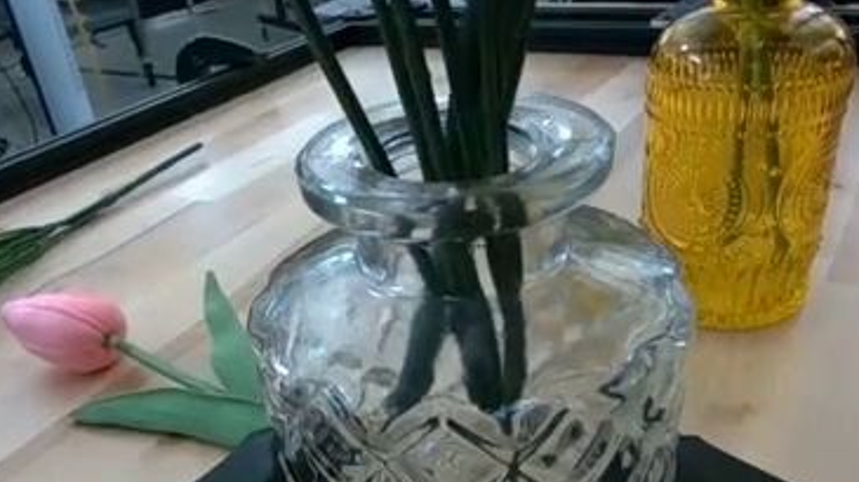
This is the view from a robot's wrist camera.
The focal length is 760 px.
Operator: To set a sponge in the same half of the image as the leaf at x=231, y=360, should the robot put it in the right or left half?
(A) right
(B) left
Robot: B
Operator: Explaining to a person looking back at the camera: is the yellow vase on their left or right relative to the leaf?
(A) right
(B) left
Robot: B
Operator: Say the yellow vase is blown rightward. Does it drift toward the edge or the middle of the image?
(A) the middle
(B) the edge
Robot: B
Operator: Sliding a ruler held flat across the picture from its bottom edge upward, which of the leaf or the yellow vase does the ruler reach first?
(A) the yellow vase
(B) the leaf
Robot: B
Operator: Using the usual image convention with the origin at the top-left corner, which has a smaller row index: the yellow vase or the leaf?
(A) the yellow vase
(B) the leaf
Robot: A
